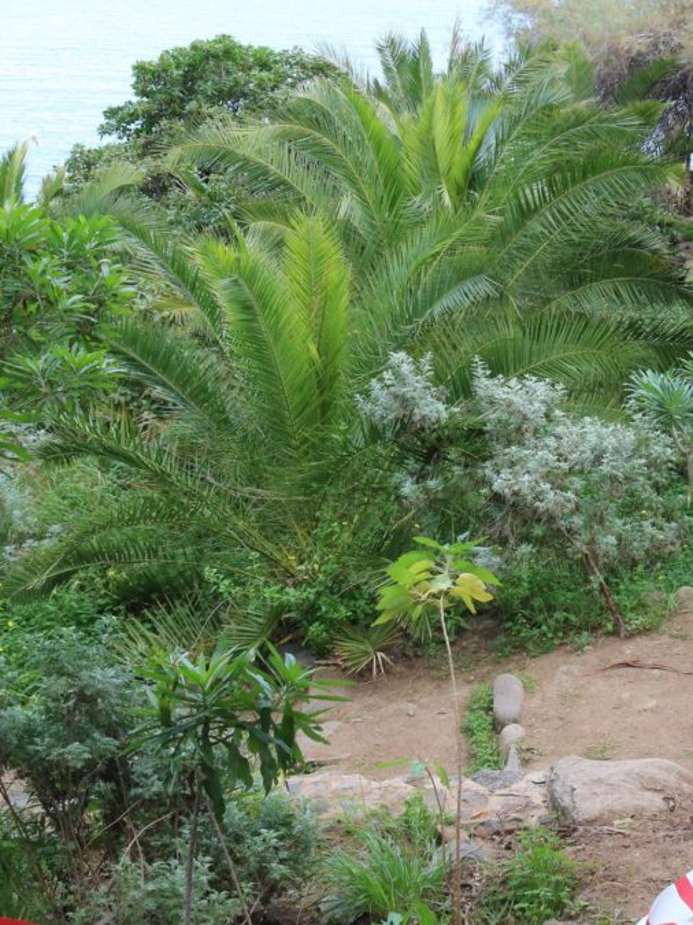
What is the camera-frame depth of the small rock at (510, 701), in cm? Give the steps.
Edges: (500, 674), (501, 729)
True size across the line of sight ≈ 35.9 cm
Size in pixels = sqrt((501 - 500)^2 + (729 - 674)^2) = 55 px
Focal length ≈ 1270 px
Depth = focal length * true size / size in pixels = 1270 * 35.9 / 55 = 829.0 cm
